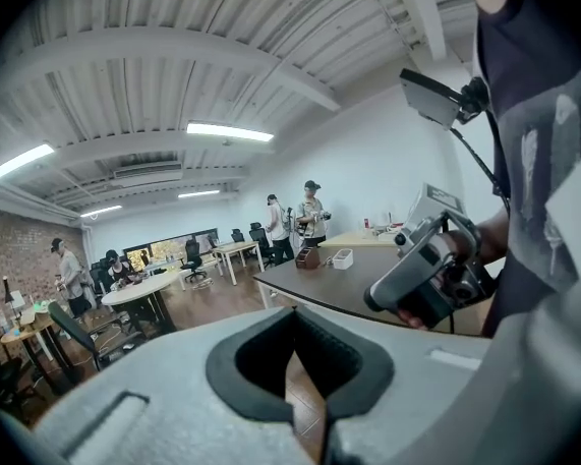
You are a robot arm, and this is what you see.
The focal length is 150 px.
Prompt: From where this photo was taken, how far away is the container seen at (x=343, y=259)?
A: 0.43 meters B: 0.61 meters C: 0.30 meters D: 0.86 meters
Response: D

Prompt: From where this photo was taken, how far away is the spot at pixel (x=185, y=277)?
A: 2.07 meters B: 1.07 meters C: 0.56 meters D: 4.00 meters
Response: D

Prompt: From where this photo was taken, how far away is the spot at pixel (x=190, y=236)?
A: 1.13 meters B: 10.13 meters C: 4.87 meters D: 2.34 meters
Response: C

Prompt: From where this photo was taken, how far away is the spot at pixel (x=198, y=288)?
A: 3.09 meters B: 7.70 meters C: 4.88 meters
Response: A

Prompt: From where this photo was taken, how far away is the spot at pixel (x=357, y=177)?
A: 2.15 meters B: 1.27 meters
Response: A

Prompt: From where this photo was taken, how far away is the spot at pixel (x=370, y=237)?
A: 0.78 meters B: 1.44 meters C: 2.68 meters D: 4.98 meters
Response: B

